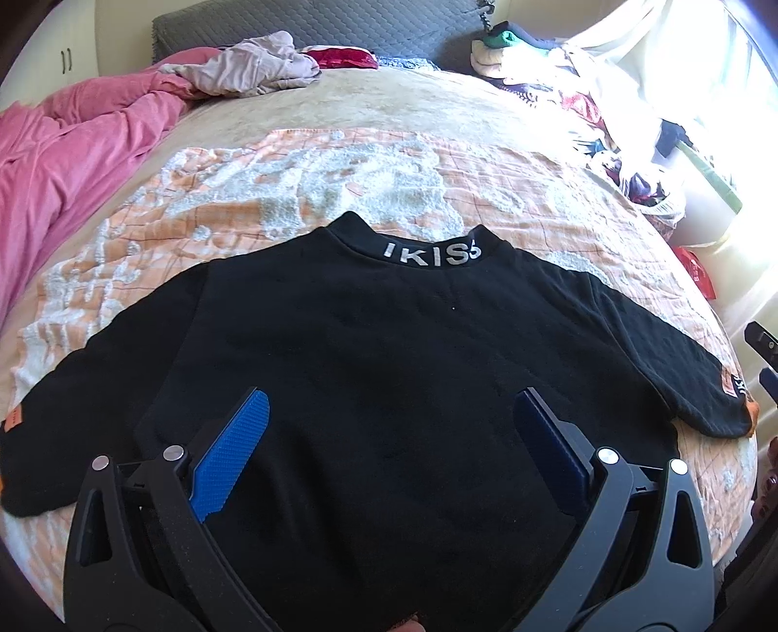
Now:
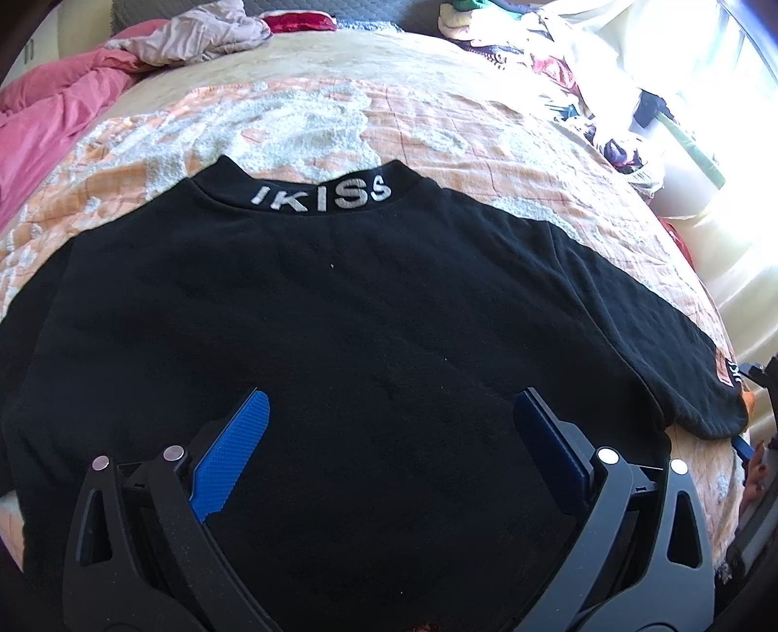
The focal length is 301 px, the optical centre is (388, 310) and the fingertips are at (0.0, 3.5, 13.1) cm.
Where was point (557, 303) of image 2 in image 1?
[596, 334]
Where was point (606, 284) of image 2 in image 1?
[629, 319]
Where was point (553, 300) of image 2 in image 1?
[593, 331]
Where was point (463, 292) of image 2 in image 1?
[536, 327]
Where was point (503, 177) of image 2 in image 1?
[553, 233]
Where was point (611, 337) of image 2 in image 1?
[632, 357]
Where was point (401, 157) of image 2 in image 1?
[477, 218]
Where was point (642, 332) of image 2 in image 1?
[656, 354]
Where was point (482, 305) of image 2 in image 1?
[548, 335]
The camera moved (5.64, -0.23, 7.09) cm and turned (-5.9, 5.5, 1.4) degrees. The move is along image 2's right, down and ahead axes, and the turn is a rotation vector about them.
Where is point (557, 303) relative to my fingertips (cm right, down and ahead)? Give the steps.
Match in image 1: (596, 334)
Lens distortion: too large to triangulate
Depth ~ 16.2 cm
Right of the camera ~ 10.3 cm
Down from the camera ~ -0.4 cm
Offset = (right, down, depth) - fingertips = (10.3, -0.4, 16.2) - (0.0, 3.5, 13.1) = (10.3, -3.9, 3.1) cm
Would closing now pinch that exact spot? no
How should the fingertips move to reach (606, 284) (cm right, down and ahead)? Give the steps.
Match in image 1: (629, 319)
Lens distortion: too large to triangulate
Depth ~ 18.9 cm
Right of the camera ~ 17.1 cm
Down from the camera ~ -2.0 cm
Offset = (right, down, depth) - fingertips = (17.1, -2.0, 18.9) - (0.0, 3.5, 13.1) = (17.1, -5.5, 5.8) cm
Would closing now pinch that exact spot? no
